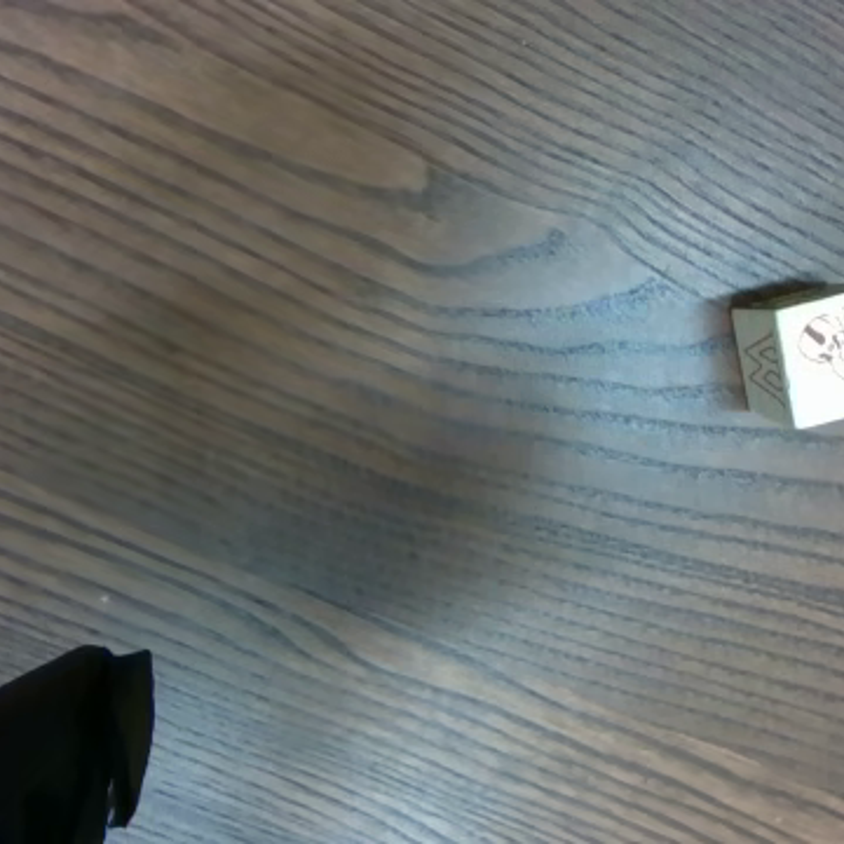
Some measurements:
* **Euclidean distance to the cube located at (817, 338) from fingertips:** 13 centimeters
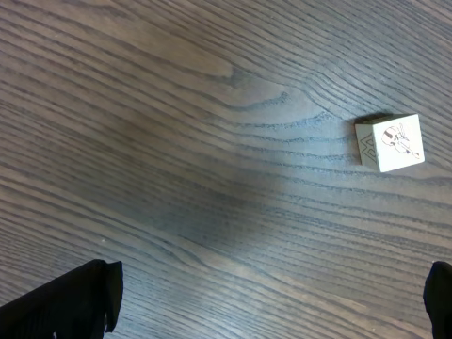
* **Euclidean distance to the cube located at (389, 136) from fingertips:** 13 centimeters
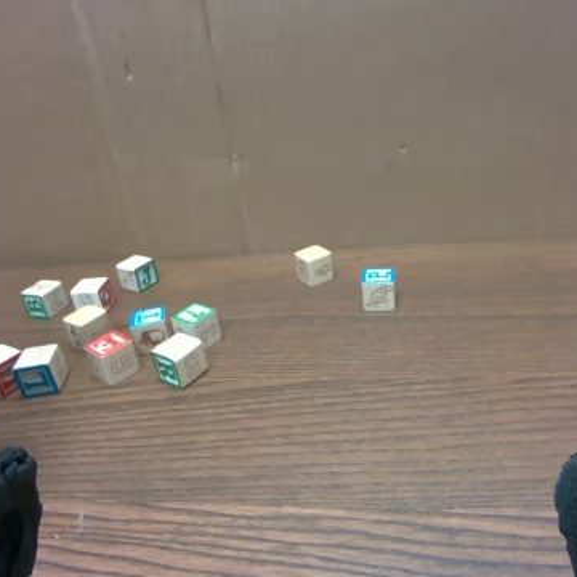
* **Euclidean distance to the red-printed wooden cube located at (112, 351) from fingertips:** 37 centimeters
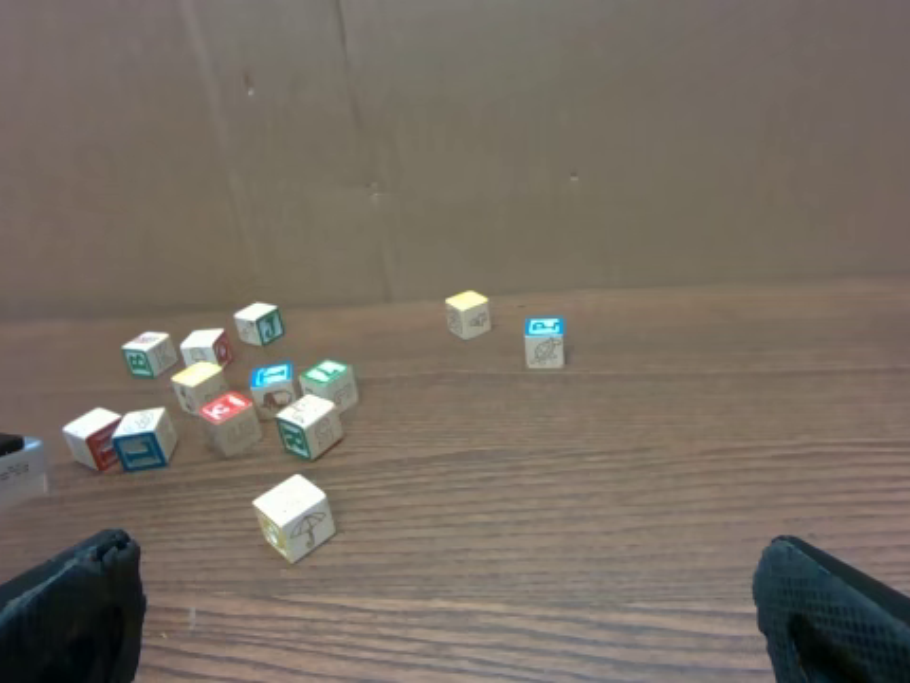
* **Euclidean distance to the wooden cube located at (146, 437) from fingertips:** 39 centimeters
